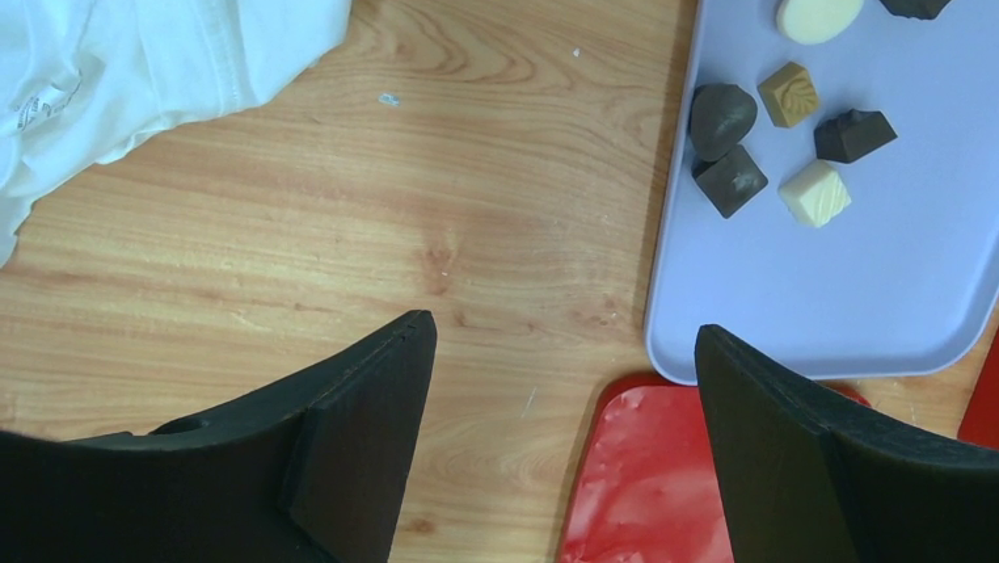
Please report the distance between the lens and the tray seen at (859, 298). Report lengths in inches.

13.0

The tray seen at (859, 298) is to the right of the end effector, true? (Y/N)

Y

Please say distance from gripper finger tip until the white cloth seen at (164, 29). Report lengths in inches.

5.8

